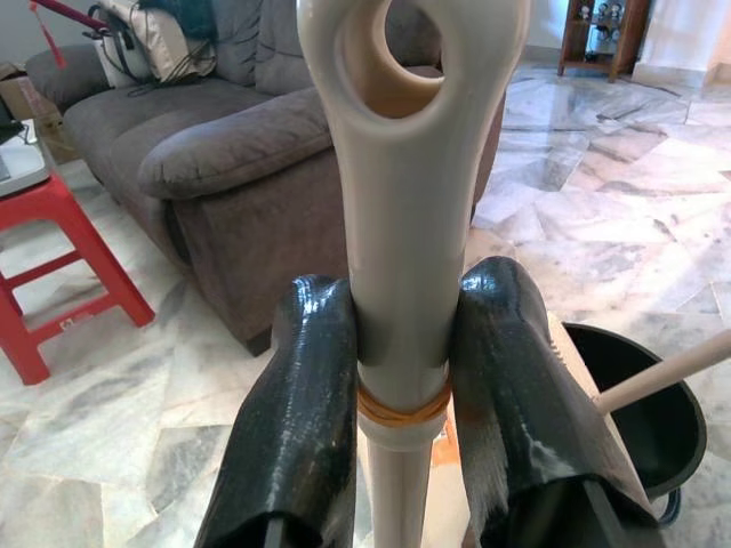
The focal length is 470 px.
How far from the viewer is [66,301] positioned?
1380 mm

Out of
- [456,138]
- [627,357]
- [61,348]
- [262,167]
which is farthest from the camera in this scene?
[61,348]

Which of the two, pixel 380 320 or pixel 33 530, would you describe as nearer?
pixel 380 320

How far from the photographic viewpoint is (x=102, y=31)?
1510mm

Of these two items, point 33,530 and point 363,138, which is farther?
point 33,530

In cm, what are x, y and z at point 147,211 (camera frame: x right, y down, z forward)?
(-47.6, -12.5, 102.1)

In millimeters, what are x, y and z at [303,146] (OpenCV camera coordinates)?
(-118, -229, 878)

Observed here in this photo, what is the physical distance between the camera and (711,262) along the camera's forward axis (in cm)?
121.7

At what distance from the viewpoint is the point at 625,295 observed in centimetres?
115.1

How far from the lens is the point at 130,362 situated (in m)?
1.159

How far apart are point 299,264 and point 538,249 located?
0.716m

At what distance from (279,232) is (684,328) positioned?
0.918 m

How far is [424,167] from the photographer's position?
0.209ft

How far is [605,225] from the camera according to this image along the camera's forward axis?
1.392m

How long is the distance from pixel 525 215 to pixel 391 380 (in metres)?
1.487

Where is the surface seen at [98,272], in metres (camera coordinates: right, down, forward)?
(-0.654, 0.008, 1.145)

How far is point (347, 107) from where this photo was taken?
6.4cm

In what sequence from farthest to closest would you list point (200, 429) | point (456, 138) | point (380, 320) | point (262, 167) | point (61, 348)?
point (61, 348)
point (200, 429)
point (262, 167)
point (380, 320)
point (456, 138)

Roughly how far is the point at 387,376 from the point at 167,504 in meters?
0.943

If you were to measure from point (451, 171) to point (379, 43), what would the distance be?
0.87 inches

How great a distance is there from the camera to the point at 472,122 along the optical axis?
63mm

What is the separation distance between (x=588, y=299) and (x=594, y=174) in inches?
27.47

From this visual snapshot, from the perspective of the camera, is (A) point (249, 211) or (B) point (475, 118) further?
(A) point (249, 211)
